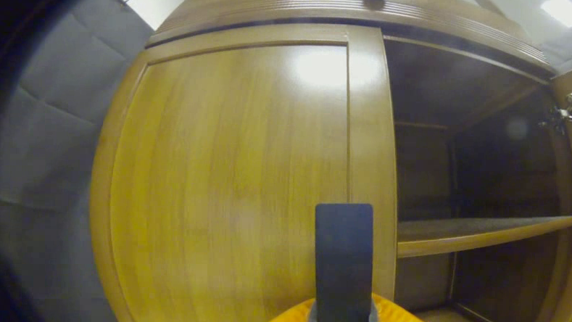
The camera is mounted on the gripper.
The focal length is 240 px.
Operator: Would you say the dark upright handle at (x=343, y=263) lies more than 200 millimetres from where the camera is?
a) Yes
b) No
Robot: b
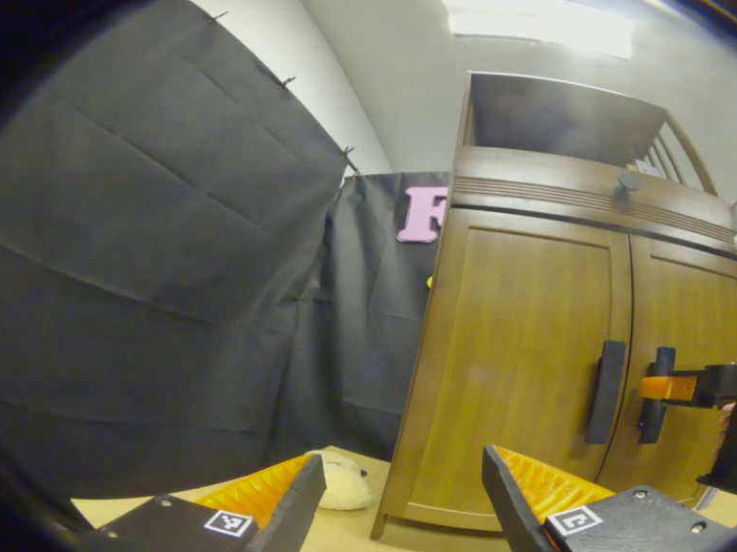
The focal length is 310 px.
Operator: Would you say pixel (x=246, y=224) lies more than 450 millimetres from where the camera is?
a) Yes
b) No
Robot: a
